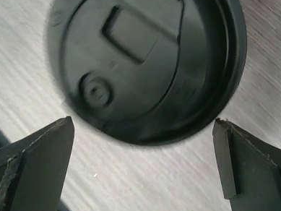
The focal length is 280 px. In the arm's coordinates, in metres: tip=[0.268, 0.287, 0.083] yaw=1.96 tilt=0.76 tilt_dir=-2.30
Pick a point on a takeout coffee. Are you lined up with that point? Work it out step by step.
Takeout coffee: at (145, 36)
Going straight down, the gripper lands at: (180, 100)
Offset right in the image: about 0.015 m, after correcting for the viewing angle (in raw pixels, the point is left of the landing spot)
Offset up in the image: about 0.048 m
Image right, in the arm's axes = (cos(yaw), sin(yaw)) = (cos(1.96), sin(1.96)) = (-0.379, 0.925)
Image up, in the arm's axes = (-sin(yaw), cos(yaw)) = (-0.925, -0.379)
Move = offset right * image right + offset up * image up = 0.015 * (-0.379, 0.925) + 0.048 * (-0.925, -0.379) = (-0.050, -0.004) m
Target = tip + move = (0.268, 0.287) + (-0.050, -0.004) = (0.218, 0.283) m
Length of the move = sqrt((-0.050)^2 + (-0.004)^2) = 0.050 m
Lined up (within 0.02 m)? 0.050 >= 0.02, so no
